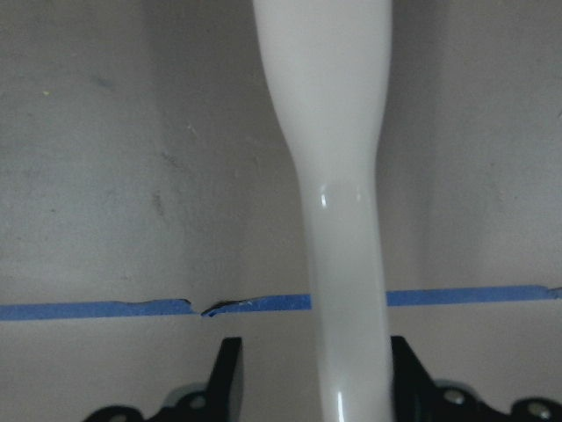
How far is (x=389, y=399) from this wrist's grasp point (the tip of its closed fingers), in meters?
0.04

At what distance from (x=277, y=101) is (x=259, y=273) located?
0.369 ft

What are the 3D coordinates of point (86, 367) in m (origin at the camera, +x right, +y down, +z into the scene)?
(-0.114, 0.091, 0.231)

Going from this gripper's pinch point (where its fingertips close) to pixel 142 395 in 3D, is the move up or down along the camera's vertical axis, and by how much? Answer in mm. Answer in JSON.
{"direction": "down", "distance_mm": 51}

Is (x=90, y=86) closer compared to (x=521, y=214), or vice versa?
(x=90, y=86)

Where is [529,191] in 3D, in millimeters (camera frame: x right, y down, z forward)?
(118, -8, 197)

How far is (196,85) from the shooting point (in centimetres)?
17.2

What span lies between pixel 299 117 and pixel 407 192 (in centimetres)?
9.7

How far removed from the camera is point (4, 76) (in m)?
0.17

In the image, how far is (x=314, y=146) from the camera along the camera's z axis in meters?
0.12

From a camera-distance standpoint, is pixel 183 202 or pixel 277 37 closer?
pixel 277 37

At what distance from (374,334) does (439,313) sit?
0.12m

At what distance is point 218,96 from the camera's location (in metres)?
0.17

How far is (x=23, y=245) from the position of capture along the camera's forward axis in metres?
0.20

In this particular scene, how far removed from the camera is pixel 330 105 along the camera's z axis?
0.369 feet

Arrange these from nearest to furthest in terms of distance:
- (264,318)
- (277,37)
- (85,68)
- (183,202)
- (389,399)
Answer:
(277,37) < (389,399) < (85,68) < (183,202) < (264,318)

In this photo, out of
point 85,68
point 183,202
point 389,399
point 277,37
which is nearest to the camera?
point 277,37

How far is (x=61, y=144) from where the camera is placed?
180mm

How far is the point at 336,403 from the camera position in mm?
124

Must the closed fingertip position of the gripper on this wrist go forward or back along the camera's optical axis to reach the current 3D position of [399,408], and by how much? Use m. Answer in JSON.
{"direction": "back", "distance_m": 0.021}

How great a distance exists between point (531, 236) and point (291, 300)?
128 mm

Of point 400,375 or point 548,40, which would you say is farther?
point 548,40

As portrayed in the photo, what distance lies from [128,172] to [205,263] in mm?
58

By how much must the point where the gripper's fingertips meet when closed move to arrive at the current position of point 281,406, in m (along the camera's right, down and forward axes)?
(-0.014, 0.062, 0.090)

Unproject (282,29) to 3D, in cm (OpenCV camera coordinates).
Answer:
(-0.1, -4.7, 10.8)

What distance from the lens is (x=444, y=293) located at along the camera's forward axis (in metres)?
0.22

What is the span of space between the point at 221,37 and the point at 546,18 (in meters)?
0.13
